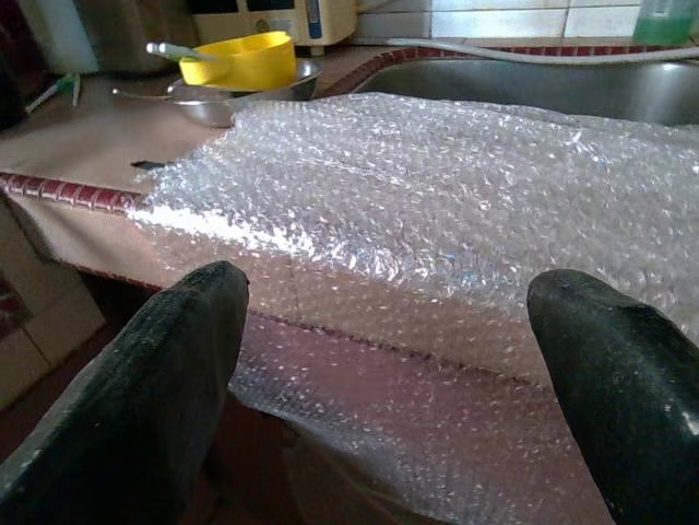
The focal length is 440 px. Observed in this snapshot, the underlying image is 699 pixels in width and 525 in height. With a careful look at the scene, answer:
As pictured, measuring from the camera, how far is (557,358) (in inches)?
3.47

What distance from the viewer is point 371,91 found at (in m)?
0.572

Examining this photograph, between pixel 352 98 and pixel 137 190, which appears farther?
pixel 352 98

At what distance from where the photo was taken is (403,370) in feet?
0.892

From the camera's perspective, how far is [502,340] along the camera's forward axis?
8.06 inches

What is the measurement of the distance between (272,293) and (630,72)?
0.529 meters

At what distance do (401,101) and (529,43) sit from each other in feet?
1.251

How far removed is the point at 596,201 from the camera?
0.209 meters

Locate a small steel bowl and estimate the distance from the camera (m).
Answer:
(220, 104), 0.381 m

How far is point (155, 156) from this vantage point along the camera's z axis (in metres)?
0.361

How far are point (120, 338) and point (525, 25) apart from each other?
0.716 meters

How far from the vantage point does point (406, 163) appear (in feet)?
0.844

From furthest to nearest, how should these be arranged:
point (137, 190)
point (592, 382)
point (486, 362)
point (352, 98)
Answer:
point (352, 98) > point (137, 190) > point (486, 362) > point (592, 382)

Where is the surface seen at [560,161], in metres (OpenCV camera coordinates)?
(0.115, -0.052, 0.233)

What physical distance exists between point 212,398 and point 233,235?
18.0cm

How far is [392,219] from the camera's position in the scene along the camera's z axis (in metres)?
0.225

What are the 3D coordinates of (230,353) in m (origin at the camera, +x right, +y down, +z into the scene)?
(-0.024, 0.020, 0.090)

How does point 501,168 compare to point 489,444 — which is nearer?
point 501,168
